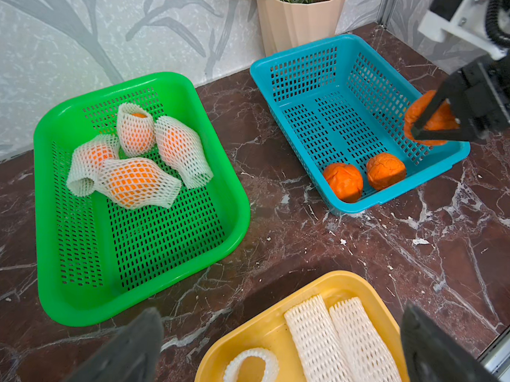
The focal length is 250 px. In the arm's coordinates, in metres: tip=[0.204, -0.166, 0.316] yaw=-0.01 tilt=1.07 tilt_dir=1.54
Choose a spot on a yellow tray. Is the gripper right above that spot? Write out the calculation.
Yellow tray: at (265, 331)
Going straight down, the gripper lands at: (275, 352)
Error right in the picture ≈ -0.014 m
Error up in the picture ≈ 0.023 m
Picture right, in the arm's axes = (cos(yaw), sin(yaw)) = (cos(-0.01), sin(-0.01)) = (1.000, -0.010)
Picture up, in the arm's axes = (-sin(yaw), cos(yaw)) = (0.010, 1.000)
Move = error right × picture right + error up × picture up = -0.014 × (1.000, -0.010) + 0.023 × (0.010, 1.000) = (-0.014, 0.023) m
Target = tip + move = (0.204, -0.166) + (-0.014, 0.023) = (0.190, -0.143) m
Distance to move = √((-0.014)² + 0.023²) = 0.027 m
Lined up (within 0.02 m)? 0.027 ≥ 0.02, so no
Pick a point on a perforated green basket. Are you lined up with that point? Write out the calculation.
Perforated green basket: at (112, 252)
Going straight down, the gripper lands at: (275, 352)
Error right in the picture ≈ -0.265 m
Error up in the picture ≈ 0.129 m
Picture right, in the arm's axes = (cos(yaw), sin(yaw)) = (cos(-0.01), sin(-0.01)) = (1.000, -0.010)
Picture up, in the arm's axes = (-sin(yaw), cos(yaw)) = (0.010, 1.000)
Move = error right × picture right + error up × picture up = -0.265 × (1.000, -0.010) + 0.129 × (0.010, 1.000) = (-0.264, 0.132) m
Target = tip + move = (0.204, -0.166) + (-0.264, 0.132) = (-0.060, -0.034) m
Distance to move = √((-0.264)² + 0.132²) = 0.295 m
Lined up (within 0.02 m)? 0.295 ≥ 0.02, so no
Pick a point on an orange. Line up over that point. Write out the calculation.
Orange: at (385, 166)
Going straight down, the gripper lands at: (275, 352)
Error right in the picture ≈ 0.188 m
Error up in the picture ≈ 0.248 m
Picture right, in the arm's axes = (cos(yaw), sin(yaw)) = (cos(-0.01), sin(-0.01)) = (1.000, -0.010)
Picture up, in the arm's axes = (-sin(yaw), cos(yaw)) = (0.010, 1.000)
Move = error right × picture right + error up × picture up = 0.188 × (1.000, -0.010) + 0.248 × (0.010, 1.000) = (0.190, 0.246) m
Target = tip + move = (0.204, -0.166) + (0.190, 0.246) = (0.394, 0.080) m
Distance to move = √(0.190² + 0.246²) = 0.311 m
Lined up already (within 0.02 m)? 0.311 ≥ 0.02, so no
